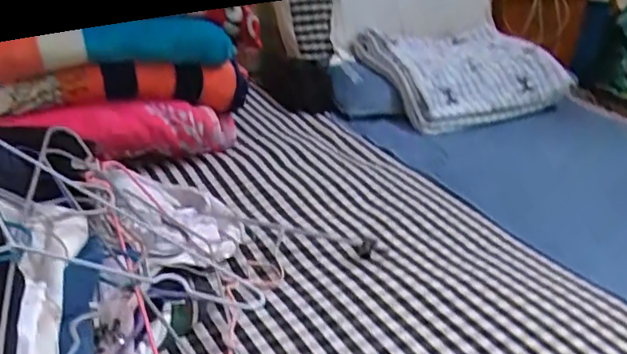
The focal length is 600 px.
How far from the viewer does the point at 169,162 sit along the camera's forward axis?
1064 mm

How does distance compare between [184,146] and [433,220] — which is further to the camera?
[184,146]

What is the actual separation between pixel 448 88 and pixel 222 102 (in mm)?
495

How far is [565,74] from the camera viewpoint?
1.433 metres

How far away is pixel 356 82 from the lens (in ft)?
4.135

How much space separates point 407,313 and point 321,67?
0.719m

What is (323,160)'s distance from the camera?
1065 mm

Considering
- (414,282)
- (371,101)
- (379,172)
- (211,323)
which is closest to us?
(211,323)

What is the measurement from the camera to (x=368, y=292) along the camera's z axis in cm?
74.7

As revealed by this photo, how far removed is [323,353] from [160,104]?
543 millimetres

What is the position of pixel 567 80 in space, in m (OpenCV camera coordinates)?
(0.605, -0.230, 1.419)

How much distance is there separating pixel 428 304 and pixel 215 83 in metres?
0.647

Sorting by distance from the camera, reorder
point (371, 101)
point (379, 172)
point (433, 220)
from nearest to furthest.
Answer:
point (433, 220) < point (379, 172) < point (371, 101)

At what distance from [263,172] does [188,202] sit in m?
0.204

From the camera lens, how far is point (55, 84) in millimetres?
901

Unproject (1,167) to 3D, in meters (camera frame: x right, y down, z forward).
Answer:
(-0.359, -0.011, 0.692)

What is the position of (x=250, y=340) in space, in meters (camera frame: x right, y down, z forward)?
(-0.071, 0.185, 0.677)

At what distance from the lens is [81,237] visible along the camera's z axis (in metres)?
0.645

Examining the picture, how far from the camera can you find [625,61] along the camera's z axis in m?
1.800

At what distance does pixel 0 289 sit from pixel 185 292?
0.815 ft

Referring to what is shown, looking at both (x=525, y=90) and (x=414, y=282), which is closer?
(x=414, y=282)

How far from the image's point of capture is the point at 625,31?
180.7cm

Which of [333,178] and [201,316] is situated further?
[333,178]
